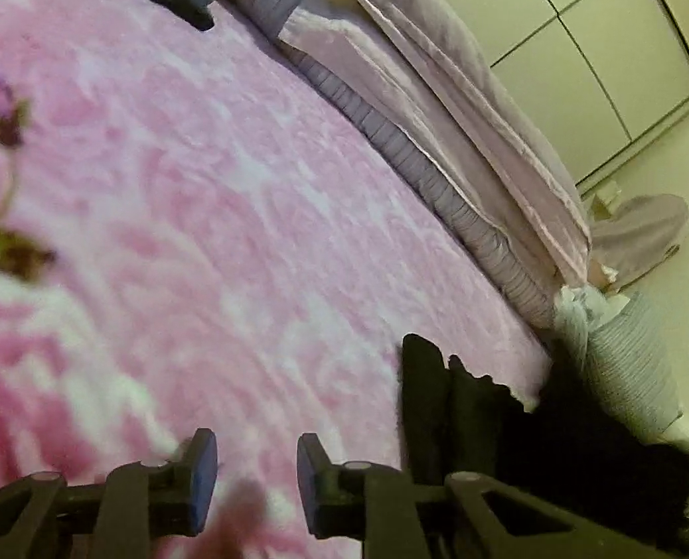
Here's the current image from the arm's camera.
At which pixel can you see a pink blanket, and how far away, in millimetres? Not visible? Then just say 'unknown'.
column 141, row 200, 209 mm

If I'm looking through this camera, how far away is the point at column 296, row 113?
564 mm

